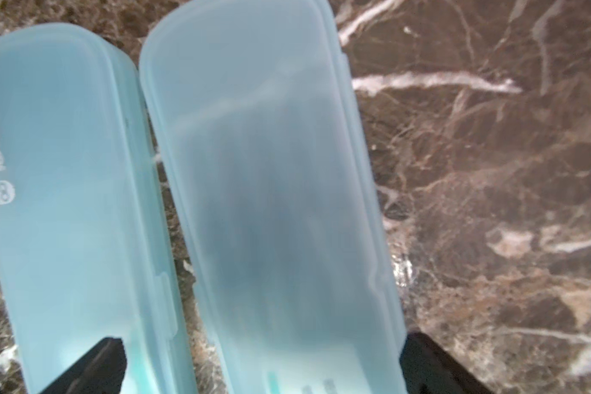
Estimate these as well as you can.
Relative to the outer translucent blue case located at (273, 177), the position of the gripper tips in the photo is lower.
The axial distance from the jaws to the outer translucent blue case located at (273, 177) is 51 millimeters.
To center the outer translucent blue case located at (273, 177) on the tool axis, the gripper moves 6 millimeters to the right and 37 millimeters up.
